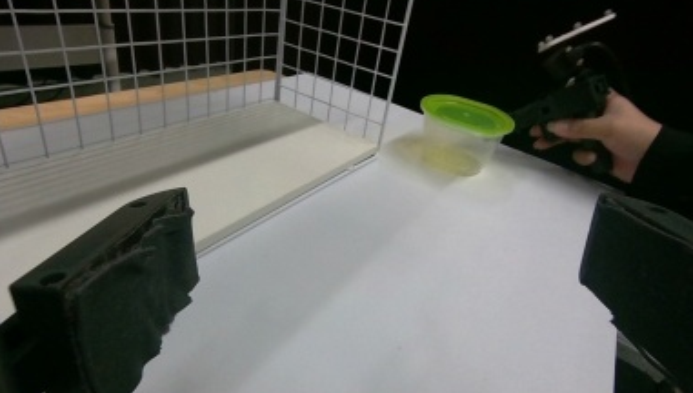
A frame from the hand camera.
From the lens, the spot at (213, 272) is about 257 mm away.
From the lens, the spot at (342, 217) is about 334 mm away.
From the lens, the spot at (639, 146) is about 407 mm away.
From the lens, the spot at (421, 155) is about 466 mm away.
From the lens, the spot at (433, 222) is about 351 mm away.
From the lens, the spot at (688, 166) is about 385 mm away.
